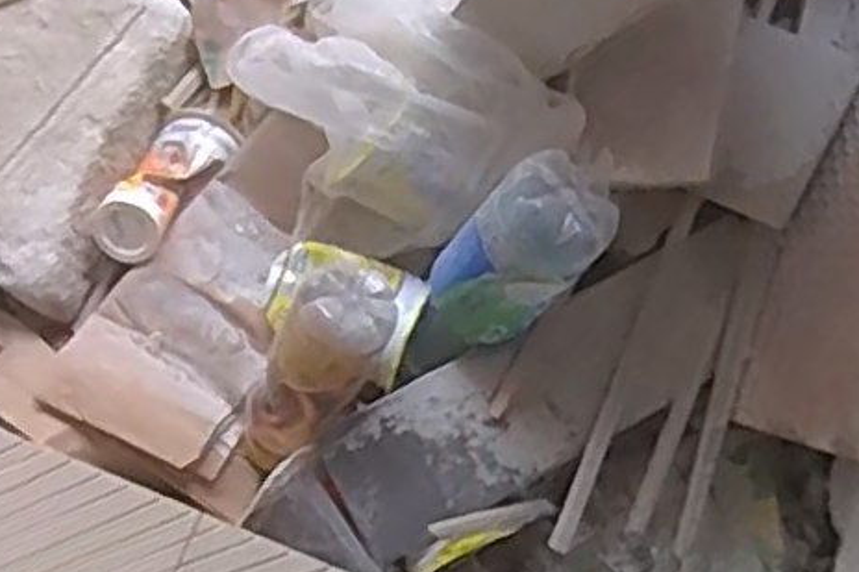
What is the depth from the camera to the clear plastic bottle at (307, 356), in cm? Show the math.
Opposite edges: (356, 273), (263, 474)
Actual size across the view: about 11.8 cm
Apparent size = sqrt((356 - 263)^2 + (474 - 273)^2) = 221 px
Focal length: about 1120 px
Distance from the camera = focal length * actual size / apparent size = 1120 * 11.8 / 221 = 59.8 cm
